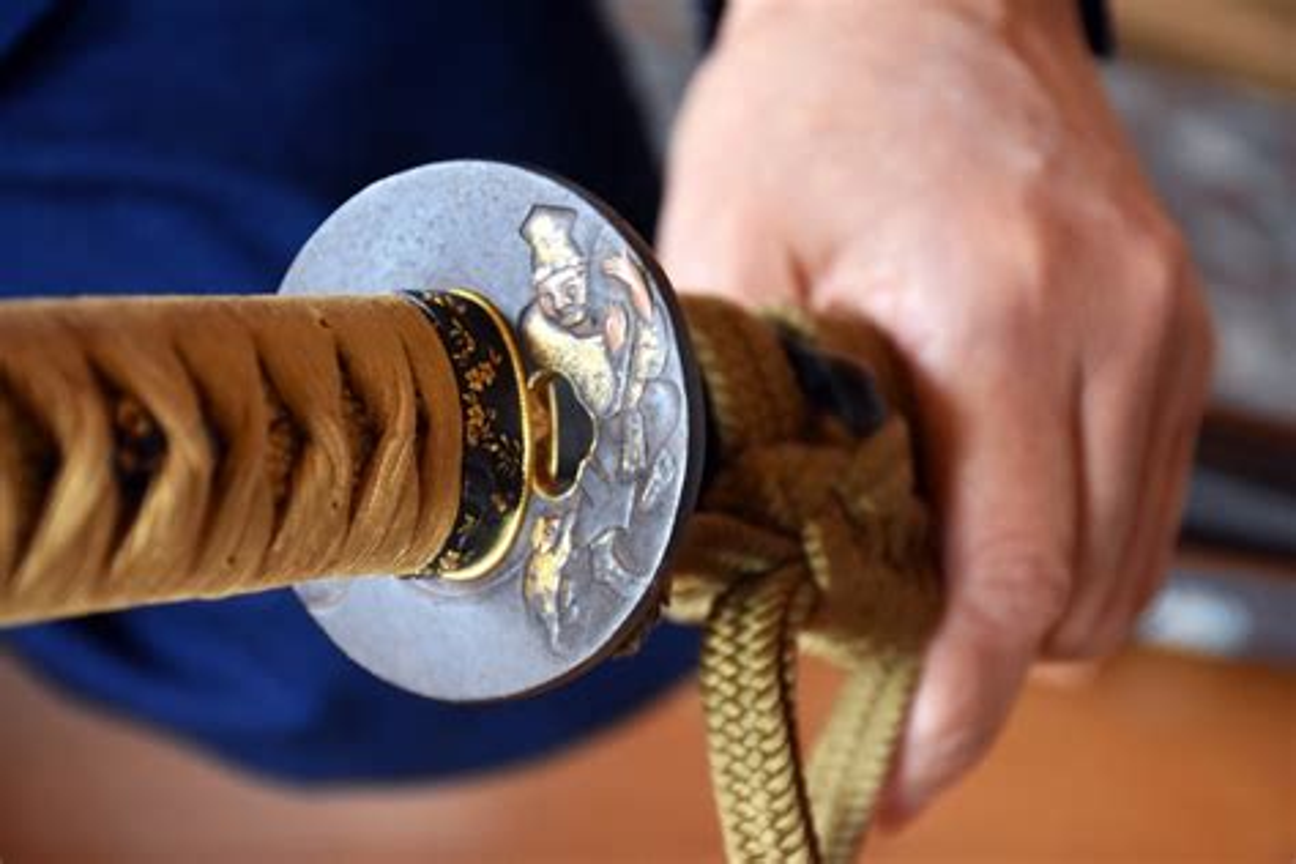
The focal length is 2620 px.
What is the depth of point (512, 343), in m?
0.37
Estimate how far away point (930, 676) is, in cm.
46.9
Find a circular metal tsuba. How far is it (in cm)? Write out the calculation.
Pixel: (611, 392)
Edges: (518, 168), (540, 687)
Size in pixels = sqrt((540 - 518)^2 + (687 - 168)^2) = 519 px
True size ≈ 7.4 cm
Depth = focal length * true size / size in pixels = 2620 * 7.4 / 519 = 37.4 cm
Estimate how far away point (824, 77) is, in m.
0.50
